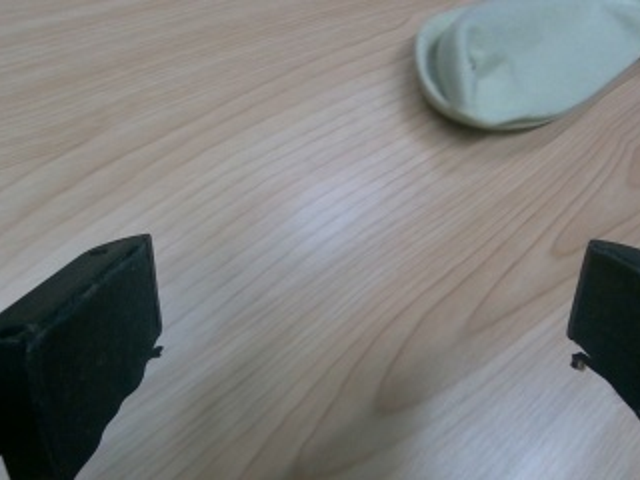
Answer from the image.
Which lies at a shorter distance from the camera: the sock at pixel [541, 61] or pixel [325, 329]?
pixel [325, 329]
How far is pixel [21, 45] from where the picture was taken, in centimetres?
approximately 17.7 cm
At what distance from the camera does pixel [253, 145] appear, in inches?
approximately 6.5 in
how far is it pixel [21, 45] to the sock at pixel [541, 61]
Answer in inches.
approximately 9.2 in
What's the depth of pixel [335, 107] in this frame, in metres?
approximately 0.182 m
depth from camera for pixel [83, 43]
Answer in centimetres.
approximately 18.3 cm
